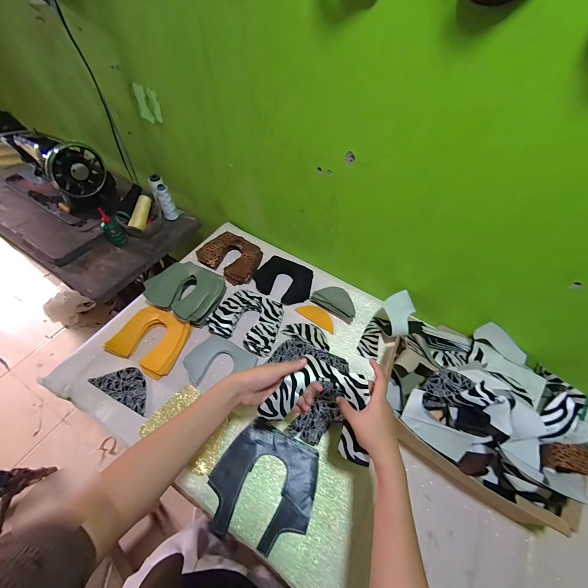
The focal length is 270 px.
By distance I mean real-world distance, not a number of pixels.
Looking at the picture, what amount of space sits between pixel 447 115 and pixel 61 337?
5.816ft

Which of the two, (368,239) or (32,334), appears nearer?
(368,239)

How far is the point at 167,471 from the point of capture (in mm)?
337

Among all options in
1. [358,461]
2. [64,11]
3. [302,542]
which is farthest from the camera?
[64,11]

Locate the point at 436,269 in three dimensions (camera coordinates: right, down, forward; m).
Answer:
(0.317, -0.055, 0.594)

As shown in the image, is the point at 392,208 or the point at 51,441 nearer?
the point at 392,208

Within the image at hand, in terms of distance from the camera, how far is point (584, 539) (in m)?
0.456

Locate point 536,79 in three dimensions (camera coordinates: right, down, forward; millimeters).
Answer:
(301, -266, 331)

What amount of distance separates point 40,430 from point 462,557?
4.942 feet

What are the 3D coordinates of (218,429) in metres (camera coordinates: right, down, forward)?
(-0.153, 0.276, 0.542)

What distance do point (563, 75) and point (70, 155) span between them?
0.970 metres

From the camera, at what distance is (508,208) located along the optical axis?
0.447 m

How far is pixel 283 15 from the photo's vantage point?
16.42 inches

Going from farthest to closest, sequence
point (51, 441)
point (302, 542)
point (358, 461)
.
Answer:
1. point (51, 441)
2. point (302, 542)
3. point (358, 461)

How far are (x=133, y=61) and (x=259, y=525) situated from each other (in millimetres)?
1024

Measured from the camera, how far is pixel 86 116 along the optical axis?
0.960m

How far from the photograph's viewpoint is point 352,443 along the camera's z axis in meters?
0.410

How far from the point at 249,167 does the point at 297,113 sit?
19.5 centimetres

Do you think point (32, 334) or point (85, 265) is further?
point (32, 334)

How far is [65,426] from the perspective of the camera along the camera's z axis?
1139 millimetres

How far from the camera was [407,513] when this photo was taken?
0.331 meters

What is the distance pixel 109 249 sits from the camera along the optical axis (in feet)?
2.557

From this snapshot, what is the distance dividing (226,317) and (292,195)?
1.122 ft
